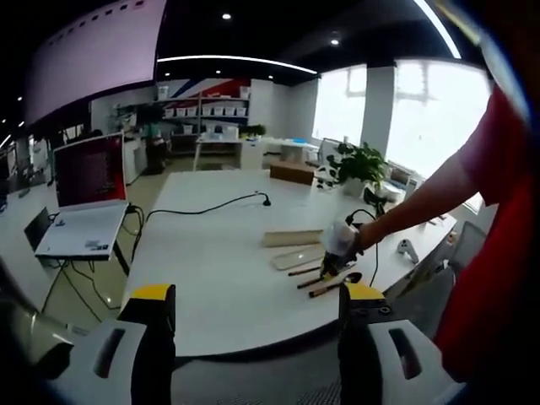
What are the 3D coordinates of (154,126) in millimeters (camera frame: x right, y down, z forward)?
(-2553, -1819, 3327)

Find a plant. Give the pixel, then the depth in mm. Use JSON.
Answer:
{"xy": [359, 164], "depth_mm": 998}

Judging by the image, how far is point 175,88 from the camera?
463.0cm

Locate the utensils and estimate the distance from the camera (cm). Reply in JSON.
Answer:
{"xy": [314, 278], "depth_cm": 45.9}

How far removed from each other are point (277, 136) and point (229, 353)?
6.35m

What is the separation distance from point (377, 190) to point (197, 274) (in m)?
1.17

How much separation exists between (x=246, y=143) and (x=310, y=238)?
110.33 inches

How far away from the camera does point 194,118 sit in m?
5.03

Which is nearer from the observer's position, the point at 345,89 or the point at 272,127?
the point at 345,89

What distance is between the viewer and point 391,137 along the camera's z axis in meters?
2.19

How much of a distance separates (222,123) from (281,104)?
215.5 centimetres

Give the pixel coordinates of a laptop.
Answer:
[84, 194]

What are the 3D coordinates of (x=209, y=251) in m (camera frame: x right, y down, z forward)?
(-0.169, 0.145, 0.527)

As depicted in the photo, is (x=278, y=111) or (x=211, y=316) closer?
(x=211, y=316)

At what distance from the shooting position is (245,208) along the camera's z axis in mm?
797

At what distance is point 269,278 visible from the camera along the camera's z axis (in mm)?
454

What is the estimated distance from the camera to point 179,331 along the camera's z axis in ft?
0.91

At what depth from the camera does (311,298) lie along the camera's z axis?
0.40 metres

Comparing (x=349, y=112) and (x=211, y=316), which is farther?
(x=349, y=112)

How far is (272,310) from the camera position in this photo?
0.36 meters
